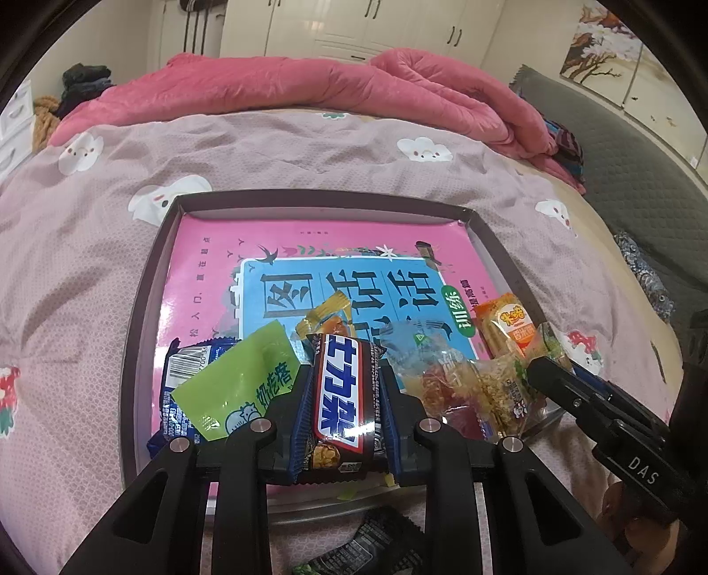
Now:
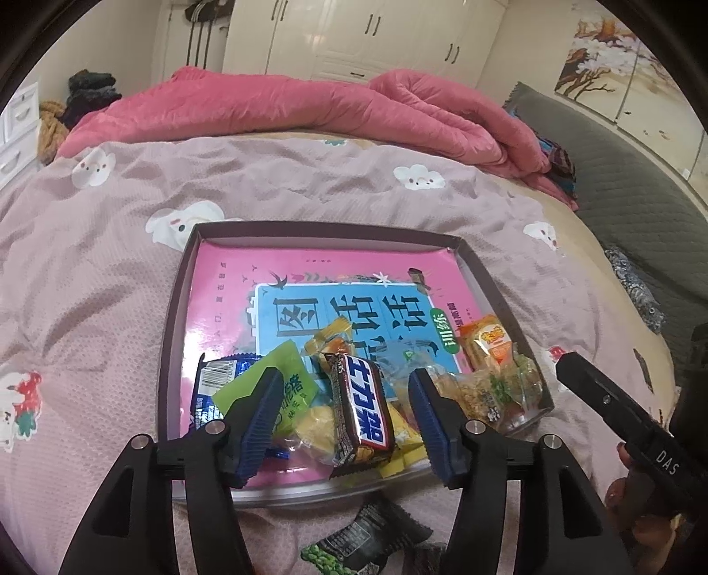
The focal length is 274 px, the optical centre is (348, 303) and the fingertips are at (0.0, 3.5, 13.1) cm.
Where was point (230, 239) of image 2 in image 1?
[215, 212]
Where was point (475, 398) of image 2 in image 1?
[500, 391]
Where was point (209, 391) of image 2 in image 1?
[176, 383]
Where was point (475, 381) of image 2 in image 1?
[497, 369]
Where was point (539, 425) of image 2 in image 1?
[560, 422]
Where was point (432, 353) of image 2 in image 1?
[446, 336]
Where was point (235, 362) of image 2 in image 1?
[209, 349]
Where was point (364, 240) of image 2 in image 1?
[366, 210]
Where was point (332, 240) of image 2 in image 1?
[329, 210]
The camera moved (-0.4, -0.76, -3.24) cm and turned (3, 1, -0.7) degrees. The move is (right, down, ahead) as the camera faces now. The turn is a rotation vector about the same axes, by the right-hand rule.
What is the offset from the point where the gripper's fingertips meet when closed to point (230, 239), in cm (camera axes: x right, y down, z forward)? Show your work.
Same point in image 1: (215, 212)
Lens distortion: too large to triangulate
Depth ≈ 23.9 cm
Right of the camera ≈ -11.2 cm
Down from the camera ≈ -6.0 cm
Offset = (right, down, depth) - fingertips = (-11.2, -6.0, 23.9) - (0.0, 3.5, 13.1) = (-11.2, -9.5, 10.8) cm
Would the fingertips close on that exact spot? no
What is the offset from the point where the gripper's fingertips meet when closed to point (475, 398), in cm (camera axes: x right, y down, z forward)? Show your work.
Same point in image 1: (500, 391)
Lens distortion: too large to triangulate
Depth ≈ 15.7 cm
Right of the camera ≈ 8.3 cm
Down from the camera ≈ 6.2 cm
Offset = (right, down, depth) - fingertips = (8.3, 6.2, 15.7) - (0.0, 3.5, 13.1) = (8.3, 2.7, 2.6) cm
Would the fingertips close on that exact spot? no
